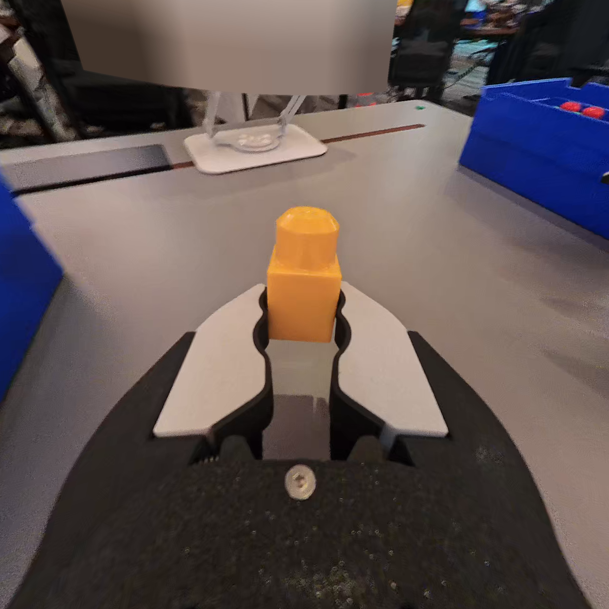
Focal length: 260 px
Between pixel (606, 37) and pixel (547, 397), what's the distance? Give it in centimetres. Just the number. 256.2
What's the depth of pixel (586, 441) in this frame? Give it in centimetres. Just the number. 16.8
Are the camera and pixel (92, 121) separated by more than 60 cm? yes
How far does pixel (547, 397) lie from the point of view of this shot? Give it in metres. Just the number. 0.186
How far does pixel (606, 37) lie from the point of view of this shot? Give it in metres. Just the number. 1.459
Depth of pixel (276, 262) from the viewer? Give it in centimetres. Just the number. 10.9
